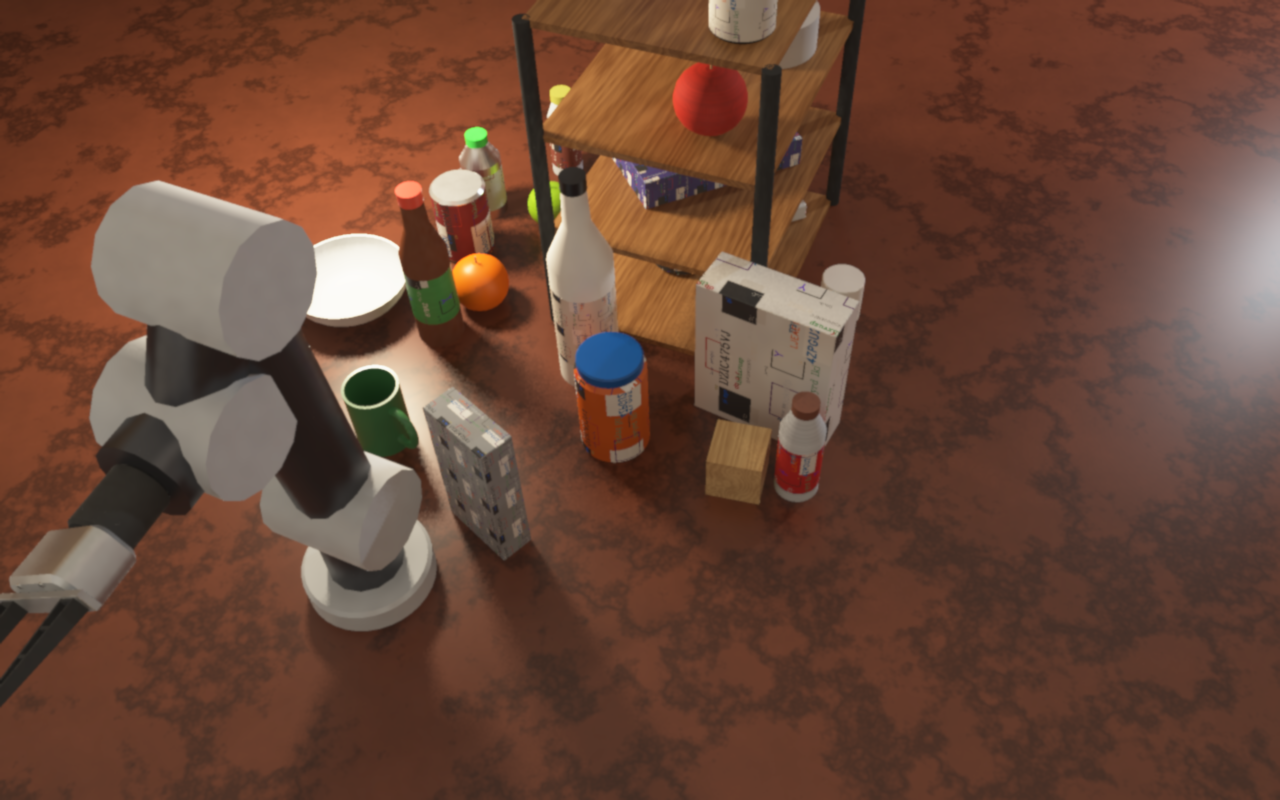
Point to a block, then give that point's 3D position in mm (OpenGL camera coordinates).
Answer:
(738, 461), at (108, -68, -1217)

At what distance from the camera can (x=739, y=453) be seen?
4.016 ft

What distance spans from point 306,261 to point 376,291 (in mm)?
671

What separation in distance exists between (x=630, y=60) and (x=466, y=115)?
509mm

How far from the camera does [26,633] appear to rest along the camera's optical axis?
1.176m

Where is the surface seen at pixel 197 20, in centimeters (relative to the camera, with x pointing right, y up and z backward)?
(-78.8, 67.6, -197.0)

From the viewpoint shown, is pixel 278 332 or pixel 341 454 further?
pixel 341 454

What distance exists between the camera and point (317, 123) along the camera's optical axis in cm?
175.7

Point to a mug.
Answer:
(381, 420)

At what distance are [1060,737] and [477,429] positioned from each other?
2.099ft

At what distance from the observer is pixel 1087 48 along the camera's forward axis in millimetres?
1825

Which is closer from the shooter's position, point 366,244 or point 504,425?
point 504,425

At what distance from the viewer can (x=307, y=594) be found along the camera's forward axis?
3.805ft

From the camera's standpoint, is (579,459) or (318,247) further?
(318,247)

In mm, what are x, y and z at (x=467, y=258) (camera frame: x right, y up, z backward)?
(-224, 184, -1438)

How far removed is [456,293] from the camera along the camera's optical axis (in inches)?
55.06

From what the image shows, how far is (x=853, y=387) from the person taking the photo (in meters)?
1.363

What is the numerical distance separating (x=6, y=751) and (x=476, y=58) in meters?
1.252

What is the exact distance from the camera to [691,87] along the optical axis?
1.172 m
